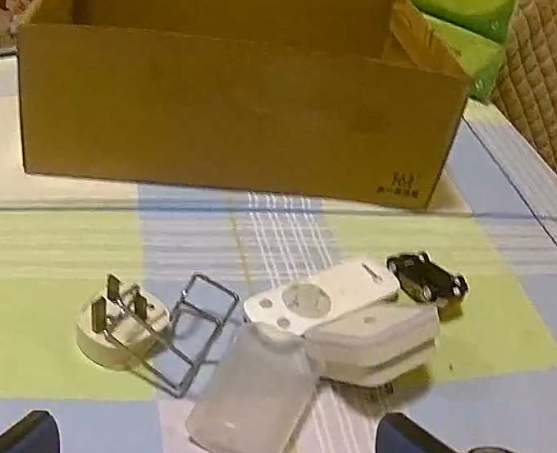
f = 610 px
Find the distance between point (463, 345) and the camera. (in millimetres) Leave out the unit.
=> 395
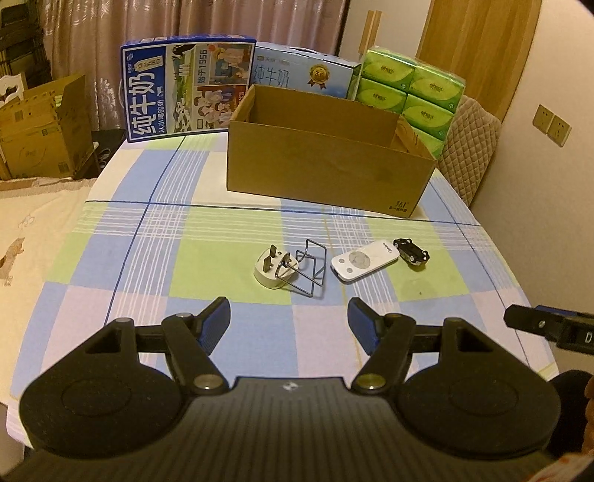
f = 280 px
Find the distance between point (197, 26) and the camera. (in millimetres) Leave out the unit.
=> 1056
